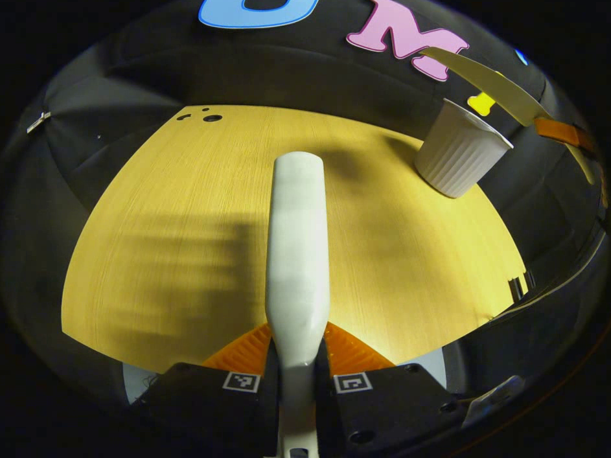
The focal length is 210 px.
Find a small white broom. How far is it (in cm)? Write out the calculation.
Pixel: (298, 244)
Edges: (265, 304), (330, 304)
Apparent size = 330 − 265 = 65 px
True size ≈ 3.6 cm
Depth = focal length × true size / apparent size = 210 × 3.6 / 65 = 11.6 cm
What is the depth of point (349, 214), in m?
0.321
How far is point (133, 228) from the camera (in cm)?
22.5
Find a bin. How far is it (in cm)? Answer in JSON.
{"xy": [459, 159], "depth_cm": 33.2}
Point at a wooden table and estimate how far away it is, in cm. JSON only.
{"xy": [172, 186], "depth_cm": 28.1}
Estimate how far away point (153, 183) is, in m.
0.276
